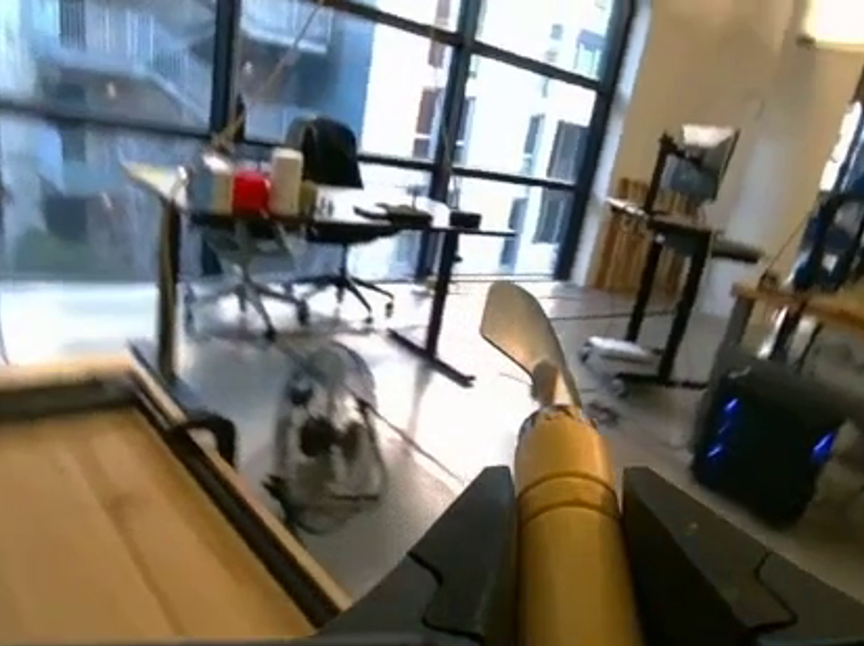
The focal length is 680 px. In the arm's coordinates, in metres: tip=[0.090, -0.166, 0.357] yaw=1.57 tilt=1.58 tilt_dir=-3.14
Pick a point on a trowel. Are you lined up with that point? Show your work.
Trowel: at (557, 471)
Where the gripper would land if lowered vertically: (577, 491)
Error right in the picture ≈ -0.005 m
Error up in the picture ≈ -0.007 m (measured in the arm's xy plane; from this camera angle, the point appears above the landing spot)
Picture right, in the arm's axes = (cos(yaw), sin(yaw)) = (cos(1.57), sin(1.57)) = (0.001, 1.000)
Picture up, in the arm's axes = (-sin(yaw), cos(yaw)) = (-1.000, 0.001)
Move = error right · picture right + error up · picture up = -0.005 · (0.001, 1.000) + (-0.007) · (-1.000, 0.001) = (0.007, -0.005) m
Target = tip + move = (0.090, -0.166) + (0.007, -0.005) = (0.097, -0.171) m
Length of the move = √(0.007² + (-0.005)²) = 0.009 m
Lined up (within 0.02 m)? 0.009 < 0.02, so yes
